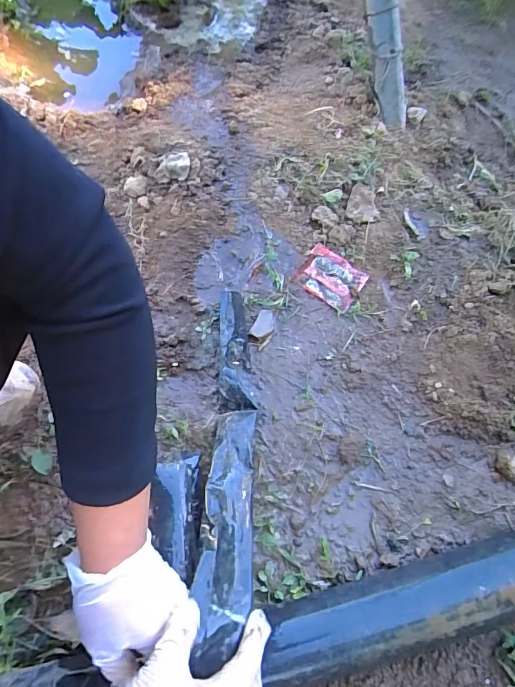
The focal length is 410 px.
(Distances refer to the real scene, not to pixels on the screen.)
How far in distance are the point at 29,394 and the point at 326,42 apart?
2.883 feet

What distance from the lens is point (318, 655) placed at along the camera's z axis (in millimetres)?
421

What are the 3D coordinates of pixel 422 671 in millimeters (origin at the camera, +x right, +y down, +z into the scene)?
(183, 363, 458)

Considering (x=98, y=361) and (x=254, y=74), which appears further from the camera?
(x=254, y=74)

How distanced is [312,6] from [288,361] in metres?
0.906

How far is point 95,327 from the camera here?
24.9 cm

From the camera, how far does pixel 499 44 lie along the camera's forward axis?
97.1cm

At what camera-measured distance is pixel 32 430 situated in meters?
0.573

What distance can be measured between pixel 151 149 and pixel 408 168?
1.483 feet

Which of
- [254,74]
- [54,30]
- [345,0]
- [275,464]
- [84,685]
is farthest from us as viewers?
[54,30]

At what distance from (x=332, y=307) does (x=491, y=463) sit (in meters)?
0.300

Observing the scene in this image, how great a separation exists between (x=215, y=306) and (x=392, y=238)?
0.309m

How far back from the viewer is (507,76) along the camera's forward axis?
898 millimetres

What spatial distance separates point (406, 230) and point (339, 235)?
4.63 inches

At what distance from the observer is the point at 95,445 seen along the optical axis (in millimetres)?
281

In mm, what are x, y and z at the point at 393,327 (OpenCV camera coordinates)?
(199, -24, 607)

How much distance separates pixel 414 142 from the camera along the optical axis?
752 millimetres

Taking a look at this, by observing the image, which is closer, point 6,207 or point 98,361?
point 6,207

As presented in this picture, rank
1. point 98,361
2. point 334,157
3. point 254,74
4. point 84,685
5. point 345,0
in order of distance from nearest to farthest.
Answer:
point 98,361, point 84,685, point 334,157, point 254,74, point 345,0

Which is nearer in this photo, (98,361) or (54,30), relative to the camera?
(98,361)

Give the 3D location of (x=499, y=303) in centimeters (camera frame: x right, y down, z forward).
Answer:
(35.6, -5.8, 60.7)

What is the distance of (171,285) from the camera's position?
0.623 m

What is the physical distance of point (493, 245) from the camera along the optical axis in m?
0.675
